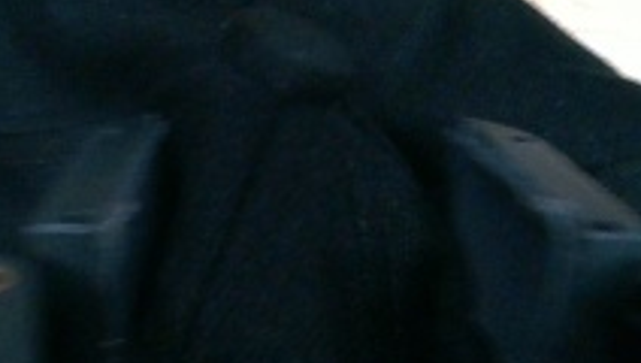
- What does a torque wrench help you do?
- It helps you tighten a bolt or nut to a specific torque.
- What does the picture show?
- A dim, blurry close-up of dark fabric-like material between two dark gripper fingers, with a pale patch in the top right corner.
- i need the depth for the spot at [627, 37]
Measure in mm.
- 188 mm
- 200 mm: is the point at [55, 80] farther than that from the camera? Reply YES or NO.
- NO
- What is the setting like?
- It is a dark, blurry close-up where dark material fills most of the view, with a pale area in one corner.
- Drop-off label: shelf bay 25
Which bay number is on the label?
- Bay 25
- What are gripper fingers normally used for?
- They are used for grasping and holding objects.
